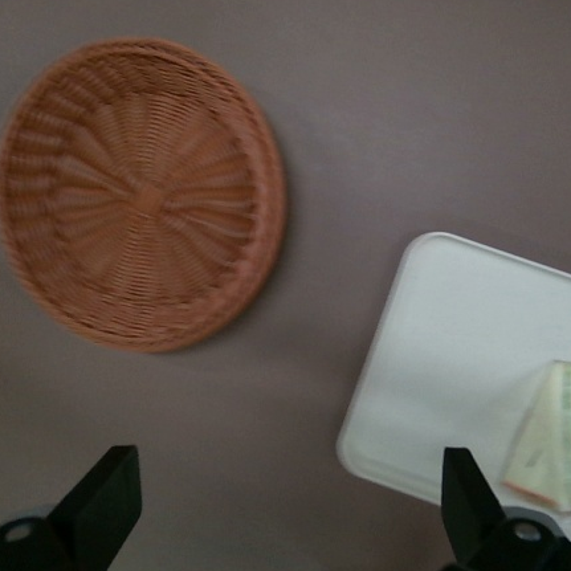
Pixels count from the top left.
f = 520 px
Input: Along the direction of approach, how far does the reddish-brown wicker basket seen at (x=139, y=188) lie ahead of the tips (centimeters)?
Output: Approx. 38.6 cm.
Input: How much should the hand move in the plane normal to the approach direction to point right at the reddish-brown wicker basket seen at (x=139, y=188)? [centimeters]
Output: 18.5 cm left / 9.3 cm up.
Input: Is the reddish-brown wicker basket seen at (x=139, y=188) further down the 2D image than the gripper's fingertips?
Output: No.
